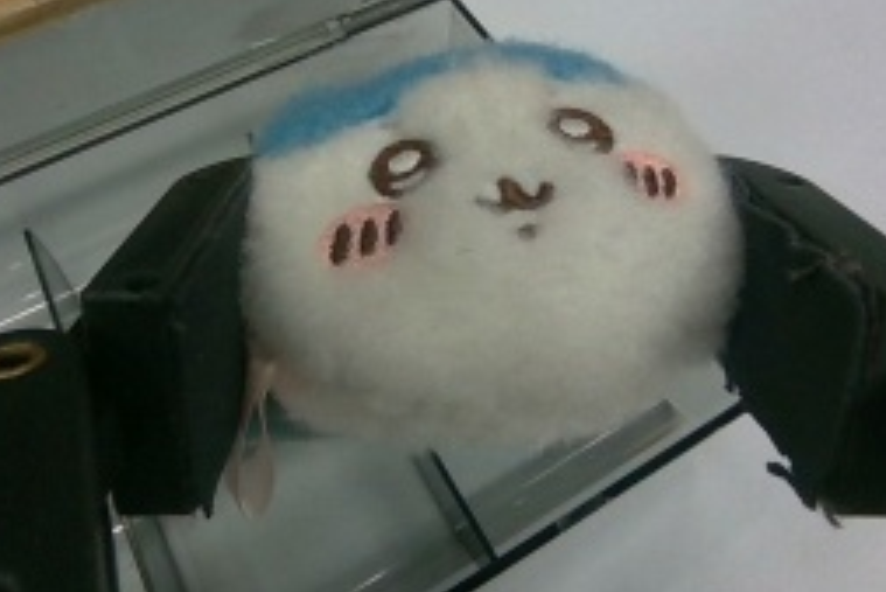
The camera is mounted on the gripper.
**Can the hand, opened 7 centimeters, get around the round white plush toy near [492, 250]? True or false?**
true

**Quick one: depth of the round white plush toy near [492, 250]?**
roughly 7.0 centimeters

